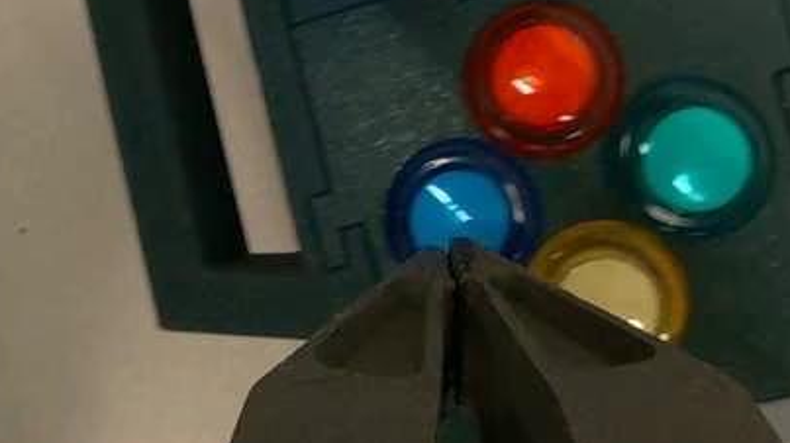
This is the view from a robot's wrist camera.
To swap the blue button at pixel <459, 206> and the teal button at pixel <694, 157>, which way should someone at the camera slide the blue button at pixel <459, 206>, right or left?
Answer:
Right
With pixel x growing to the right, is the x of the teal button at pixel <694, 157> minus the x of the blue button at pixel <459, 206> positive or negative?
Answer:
Positive
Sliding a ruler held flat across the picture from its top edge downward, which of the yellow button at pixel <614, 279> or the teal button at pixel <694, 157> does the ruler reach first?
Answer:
The teal button
